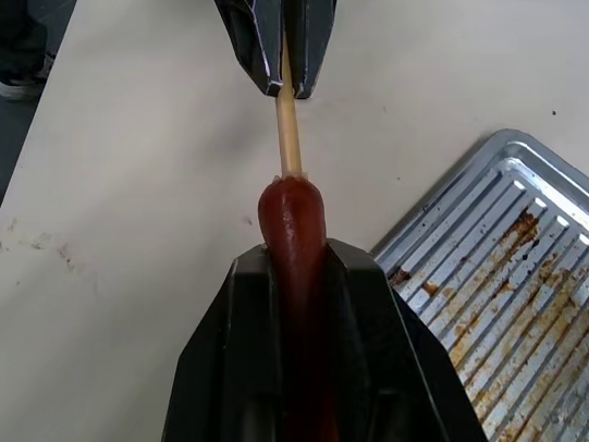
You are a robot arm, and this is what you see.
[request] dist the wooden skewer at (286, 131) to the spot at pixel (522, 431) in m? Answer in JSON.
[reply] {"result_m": 0.135}
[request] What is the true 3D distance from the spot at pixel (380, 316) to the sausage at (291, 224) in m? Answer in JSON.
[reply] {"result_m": 0.030}
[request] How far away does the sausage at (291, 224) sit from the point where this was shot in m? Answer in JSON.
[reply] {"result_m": 0.089}
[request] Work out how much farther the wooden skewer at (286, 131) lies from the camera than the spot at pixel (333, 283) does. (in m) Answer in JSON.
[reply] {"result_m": 0.021}
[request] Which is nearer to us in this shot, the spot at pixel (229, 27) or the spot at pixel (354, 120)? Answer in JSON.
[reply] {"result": "spot at pixel (229, 27)"}
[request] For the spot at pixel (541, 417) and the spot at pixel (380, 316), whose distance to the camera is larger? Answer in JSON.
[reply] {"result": "spot at pixel (541, 417)"}
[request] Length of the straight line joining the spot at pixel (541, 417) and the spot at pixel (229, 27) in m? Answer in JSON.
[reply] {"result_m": 0.165}
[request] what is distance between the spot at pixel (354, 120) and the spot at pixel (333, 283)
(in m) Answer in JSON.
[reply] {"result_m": 0.133}
